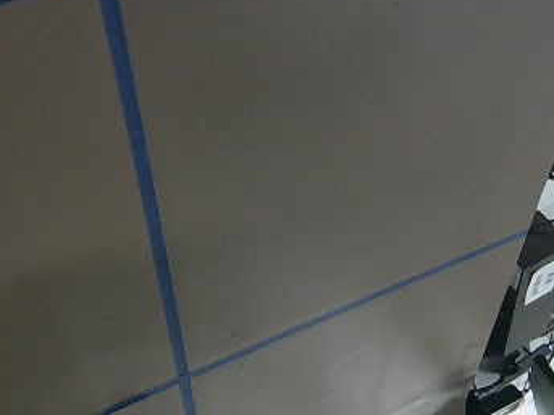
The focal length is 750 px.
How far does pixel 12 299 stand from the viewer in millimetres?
503

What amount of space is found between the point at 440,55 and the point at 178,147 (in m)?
0.203

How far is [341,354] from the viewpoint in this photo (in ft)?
2.546

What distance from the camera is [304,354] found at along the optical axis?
73.9 centimetres

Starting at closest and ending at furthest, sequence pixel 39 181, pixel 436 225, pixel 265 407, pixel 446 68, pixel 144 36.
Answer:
pixel 144 36
pixel 39 181
pixel 446 68
pixel 436 225
pixel 265 407

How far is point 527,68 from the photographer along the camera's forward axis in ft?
1.986

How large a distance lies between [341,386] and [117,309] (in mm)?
350

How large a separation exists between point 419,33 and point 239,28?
0.460 feet

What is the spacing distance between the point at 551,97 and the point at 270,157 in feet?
0.899

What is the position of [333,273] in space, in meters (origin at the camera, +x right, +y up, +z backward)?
(0.051, -0.059, -0.667)

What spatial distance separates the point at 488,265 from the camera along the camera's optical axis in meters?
0.802

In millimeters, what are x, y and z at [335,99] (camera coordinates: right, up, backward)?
(40, 75, -525)

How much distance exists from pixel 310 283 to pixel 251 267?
3.04 inches

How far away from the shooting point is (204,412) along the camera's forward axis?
720mm

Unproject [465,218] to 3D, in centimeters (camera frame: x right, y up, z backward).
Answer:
(18.1, -1.1, -71.4)

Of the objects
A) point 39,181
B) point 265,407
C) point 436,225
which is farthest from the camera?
point 265,407

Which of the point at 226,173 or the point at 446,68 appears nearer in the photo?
the point at 226,173

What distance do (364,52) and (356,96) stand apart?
0.034m

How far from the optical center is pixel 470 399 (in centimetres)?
121.8

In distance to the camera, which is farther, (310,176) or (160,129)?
(310,176)

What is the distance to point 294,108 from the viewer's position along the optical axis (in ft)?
1.682

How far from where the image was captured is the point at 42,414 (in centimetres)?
60.1

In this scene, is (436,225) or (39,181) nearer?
(39,181)
